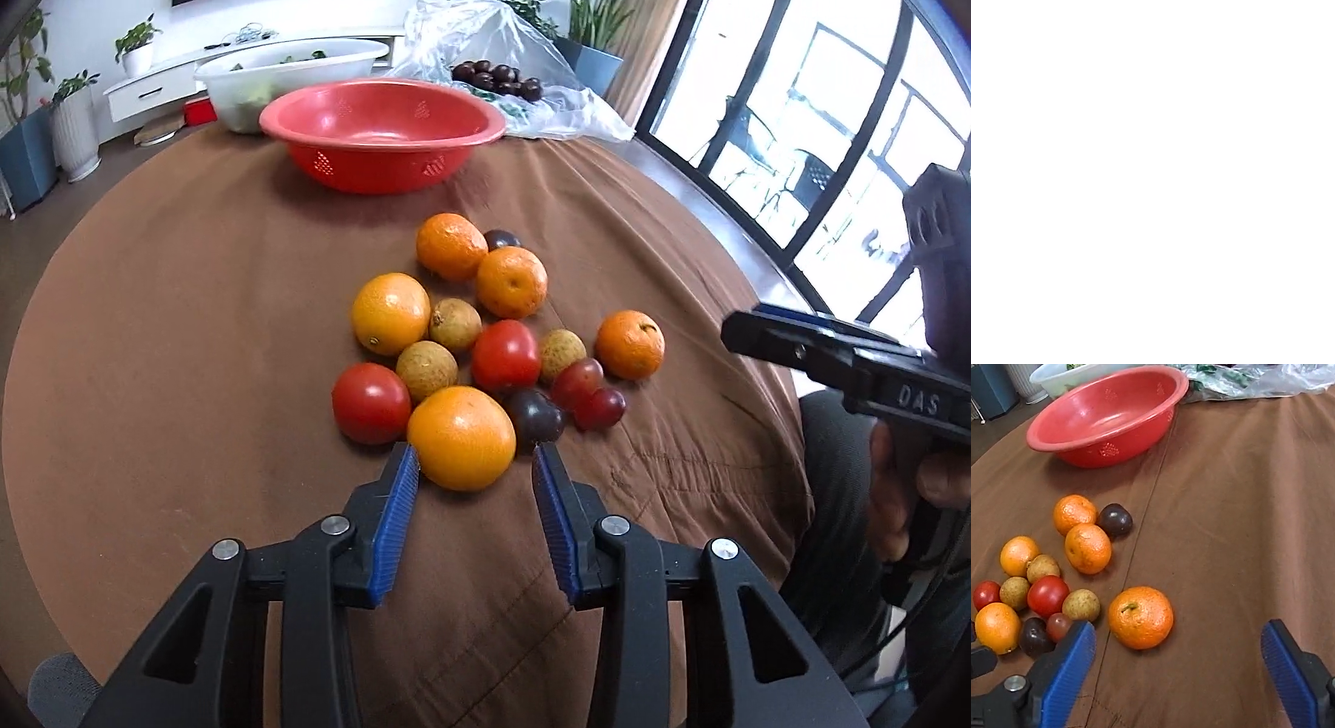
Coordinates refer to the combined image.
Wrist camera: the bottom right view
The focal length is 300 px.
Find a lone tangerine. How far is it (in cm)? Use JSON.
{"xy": [1140, 617], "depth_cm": 16.5}
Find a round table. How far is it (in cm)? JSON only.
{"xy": [1323, 525], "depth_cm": 20.9}
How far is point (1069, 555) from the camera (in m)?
0.21
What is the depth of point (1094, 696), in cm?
16.7
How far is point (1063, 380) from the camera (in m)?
0.37
